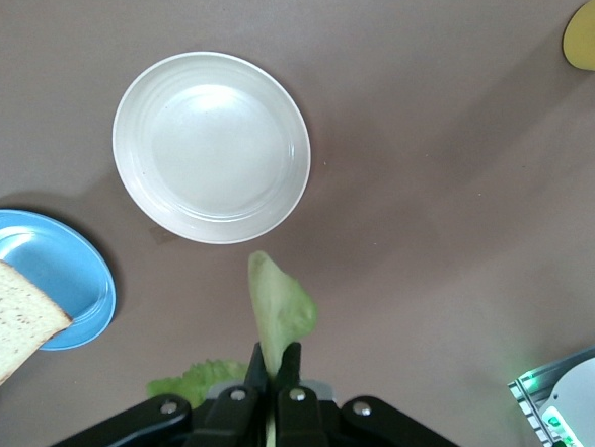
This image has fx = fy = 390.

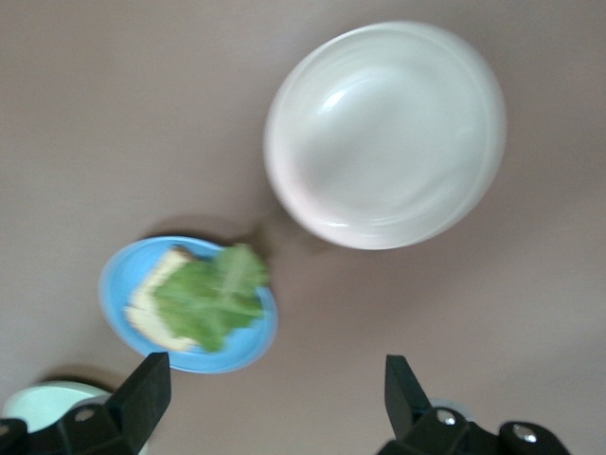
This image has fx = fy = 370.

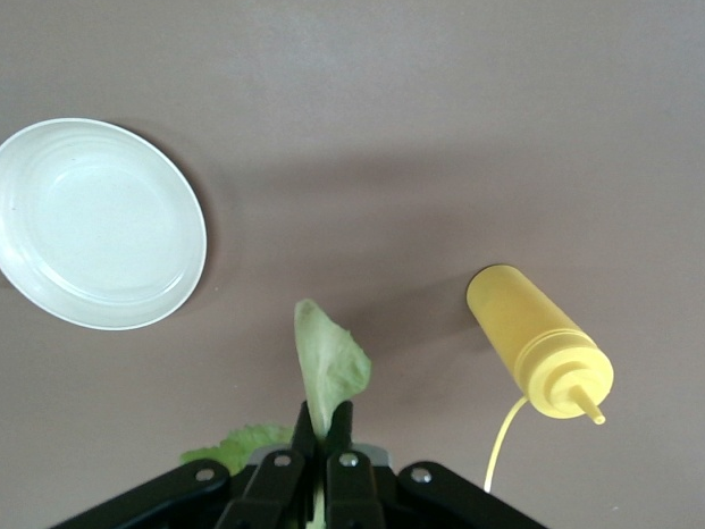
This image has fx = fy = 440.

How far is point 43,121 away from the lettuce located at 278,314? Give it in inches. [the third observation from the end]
Roughly 15 inches.

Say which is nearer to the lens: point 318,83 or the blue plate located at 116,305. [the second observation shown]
It looks like point 318,83 is nearer.

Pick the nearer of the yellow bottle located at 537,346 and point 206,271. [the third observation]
the yellow bottle located at 537,346

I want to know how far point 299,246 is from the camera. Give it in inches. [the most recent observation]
That's 17 inches.

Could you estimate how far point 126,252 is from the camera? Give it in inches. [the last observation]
It's 17 inches away.

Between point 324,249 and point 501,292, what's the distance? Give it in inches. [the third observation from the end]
9 inches or so.

